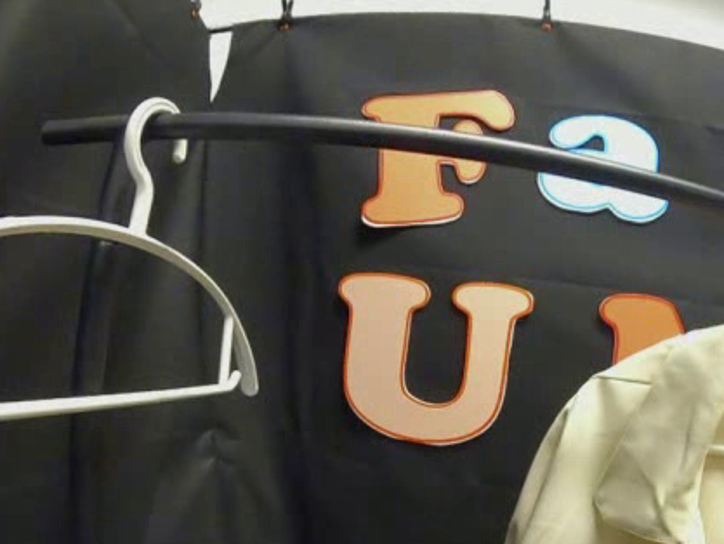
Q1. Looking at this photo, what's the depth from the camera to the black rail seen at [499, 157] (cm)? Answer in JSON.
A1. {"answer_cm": 30.0}

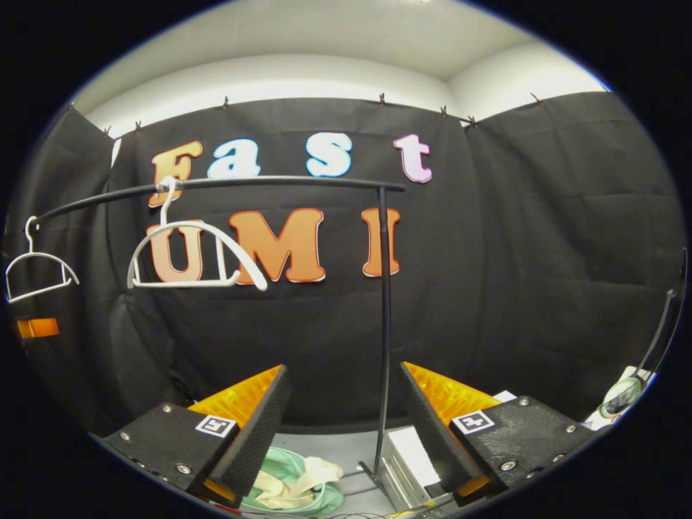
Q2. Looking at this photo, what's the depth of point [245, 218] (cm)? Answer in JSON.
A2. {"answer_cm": 86.3}

